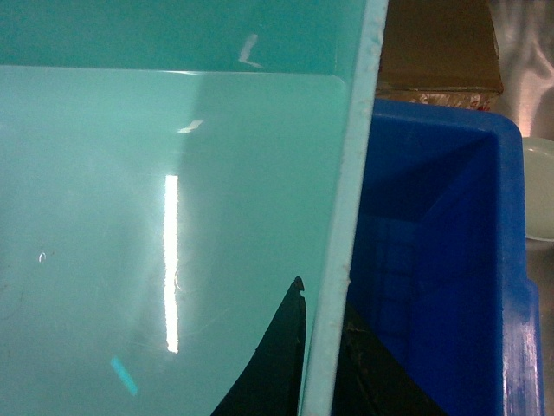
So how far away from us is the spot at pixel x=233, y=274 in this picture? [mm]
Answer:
153 mm or so.
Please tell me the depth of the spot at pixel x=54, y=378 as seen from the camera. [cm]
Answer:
Looks like 15.5 cm.
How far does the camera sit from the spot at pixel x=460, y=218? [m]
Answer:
0.268 m, roughly.
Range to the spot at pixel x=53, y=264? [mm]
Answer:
170 mm from the camera.
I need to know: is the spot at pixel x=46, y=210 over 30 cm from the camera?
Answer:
no
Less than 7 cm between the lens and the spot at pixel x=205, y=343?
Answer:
no
